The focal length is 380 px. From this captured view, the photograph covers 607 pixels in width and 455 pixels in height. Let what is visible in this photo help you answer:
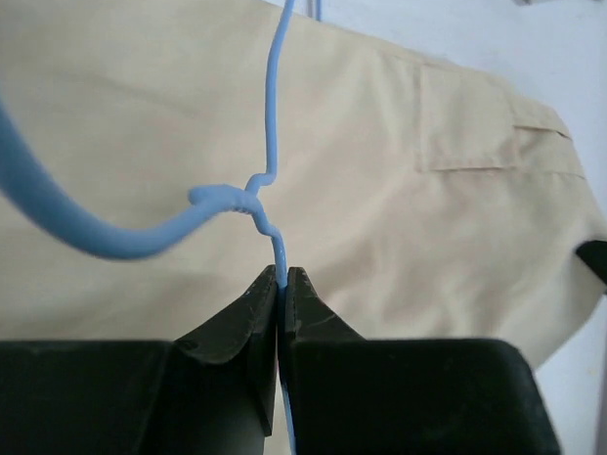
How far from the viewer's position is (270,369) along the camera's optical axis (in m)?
0.102

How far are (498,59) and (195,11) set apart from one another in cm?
28.4

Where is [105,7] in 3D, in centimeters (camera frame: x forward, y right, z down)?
(18.2, -9.4, -10.5)

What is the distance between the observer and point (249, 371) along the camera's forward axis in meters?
0.066

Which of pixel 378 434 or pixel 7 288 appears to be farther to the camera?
pixel 7 288

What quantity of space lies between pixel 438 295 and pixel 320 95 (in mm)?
184

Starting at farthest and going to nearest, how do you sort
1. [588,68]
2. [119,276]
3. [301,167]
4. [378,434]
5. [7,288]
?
[588,68], [301,167], [119,276], [7,288], [378,434]

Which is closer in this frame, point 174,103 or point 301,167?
point 174,103

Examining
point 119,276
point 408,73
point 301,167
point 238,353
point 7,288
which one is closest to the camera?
point 238,353

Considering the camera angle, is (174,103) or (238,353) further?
(174,103)

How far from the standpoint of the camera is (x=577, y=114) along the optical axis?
442 mm

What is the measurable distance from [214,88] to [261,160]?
4.8 centimetres

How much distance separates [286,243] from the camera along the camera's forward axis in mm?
238

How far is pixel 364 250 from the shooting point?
10.91 inches

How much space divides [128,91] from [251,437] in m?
0.176

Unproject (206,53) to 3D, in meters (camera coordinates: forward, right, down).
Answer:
(0.209, -0.053, -0.095)

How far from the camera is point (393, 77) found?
0.917ft

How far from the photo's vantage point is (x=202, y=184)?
0.691 feet

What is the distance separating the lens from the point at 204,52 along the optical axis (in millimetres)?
208

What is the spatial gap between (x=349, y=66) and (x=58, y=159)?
18.4cm

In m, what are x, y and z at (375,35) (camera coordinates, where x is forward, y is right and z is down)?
(0.272, 0.051, -0.136)

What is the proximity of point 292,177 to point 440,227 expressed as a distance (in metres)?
0.148

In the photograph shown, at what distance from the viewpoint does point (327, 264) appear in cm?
25.8
